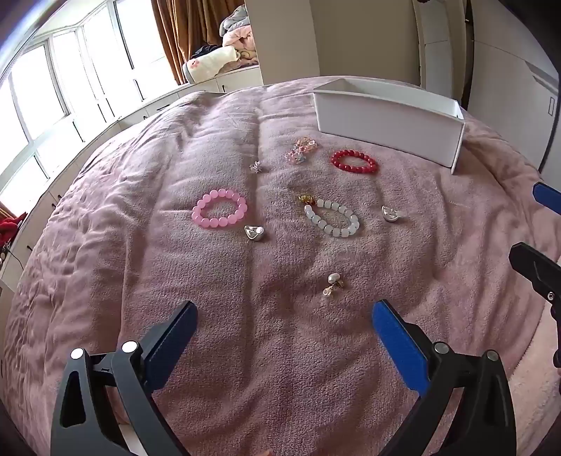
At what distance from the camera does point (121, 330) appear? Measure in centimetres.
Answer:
18 centimetres
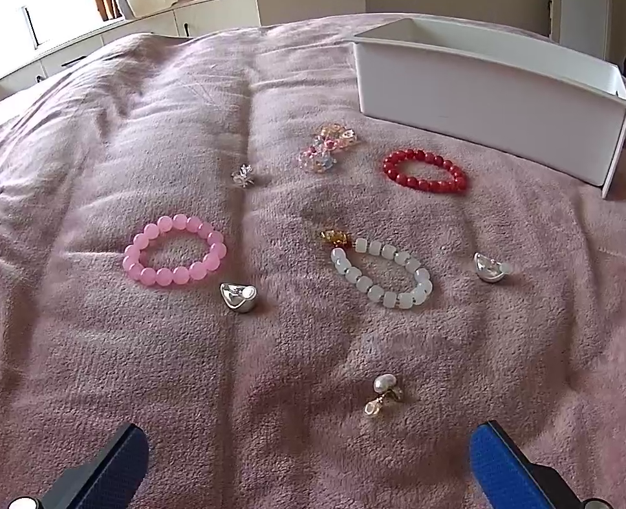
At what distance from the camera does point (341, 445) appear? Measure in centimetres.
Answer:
18 centimetres
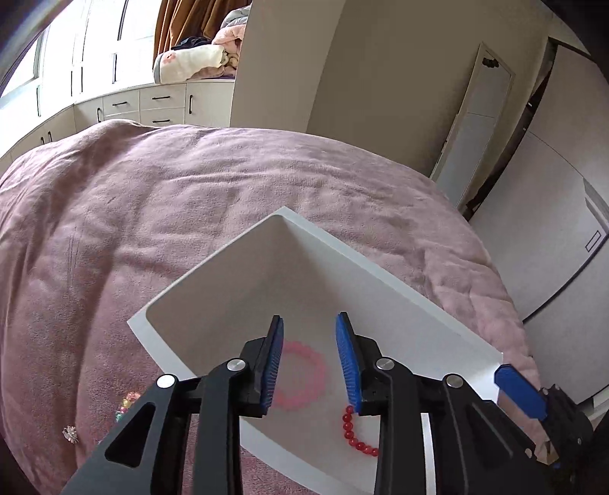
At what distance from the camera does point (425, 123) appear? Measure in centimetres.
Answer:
102 centimetres
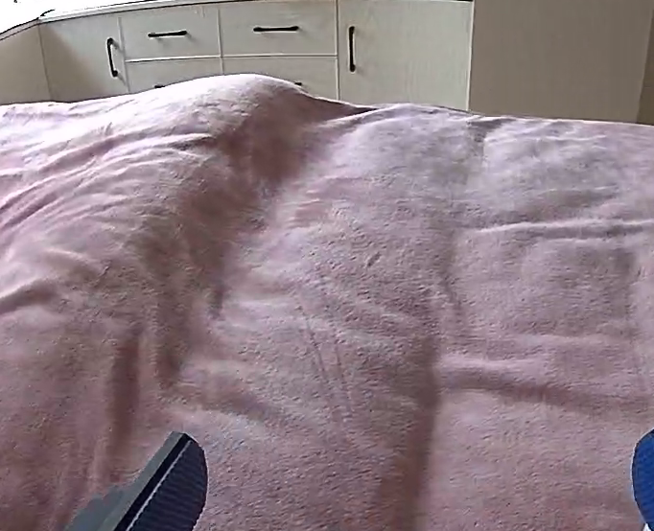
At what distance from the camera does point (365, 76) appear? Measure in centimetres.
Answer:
157 centimetres
